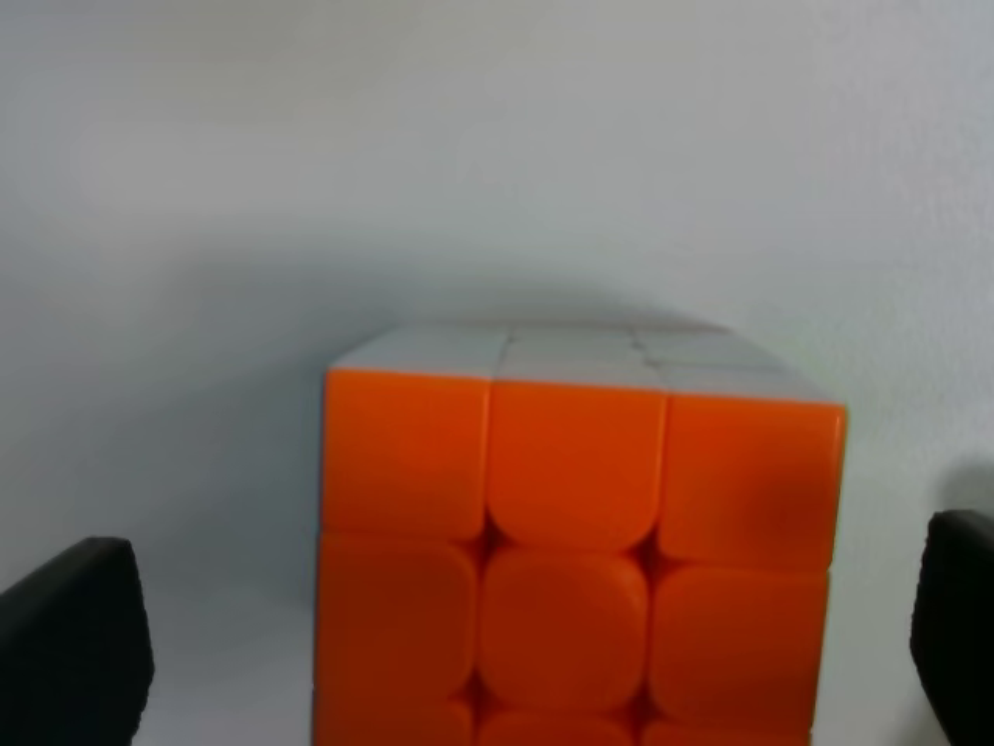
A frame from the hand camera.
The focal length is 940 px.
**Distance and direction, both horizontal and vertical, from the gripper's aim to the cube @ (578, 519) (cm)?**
right by 0.4 and up by 2.3

